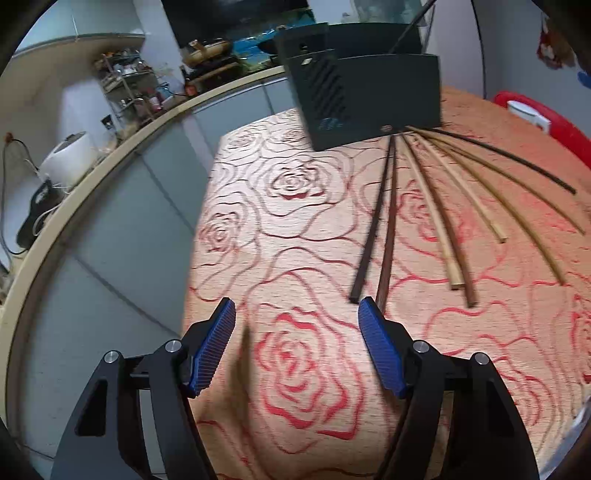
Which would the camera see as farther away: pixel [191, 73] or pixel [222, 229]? pixel [191, 73]
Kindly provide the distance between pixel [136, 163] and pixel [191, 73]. 27.7 inches
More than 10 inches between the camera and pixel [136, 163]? yes
